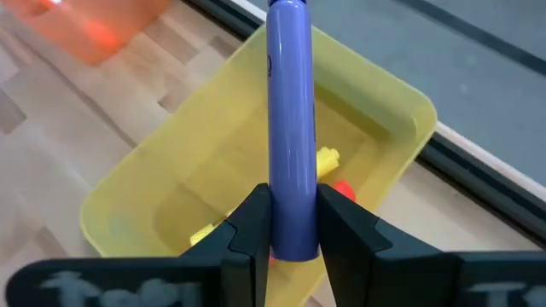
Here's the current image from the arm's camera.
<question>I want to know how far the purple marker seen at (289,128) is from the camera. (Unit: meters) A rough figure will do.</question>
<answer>0.10 meters</answer>
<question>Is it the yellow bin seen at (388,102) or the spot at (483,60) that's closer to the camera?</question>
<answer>the yellow bin seen at (388,102)</answer>
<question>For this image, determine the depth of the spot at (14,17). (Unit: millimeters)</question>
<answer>292 millimeters</answer>
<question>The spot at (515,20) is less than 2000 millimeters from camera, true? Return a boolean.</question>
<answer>true</answer>
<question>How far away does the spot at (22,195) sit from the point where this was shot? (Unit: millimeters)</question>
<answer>226 millimeters</answer>
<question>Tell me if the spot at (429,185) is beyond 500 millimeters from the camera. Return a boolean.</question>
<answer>false</answer>
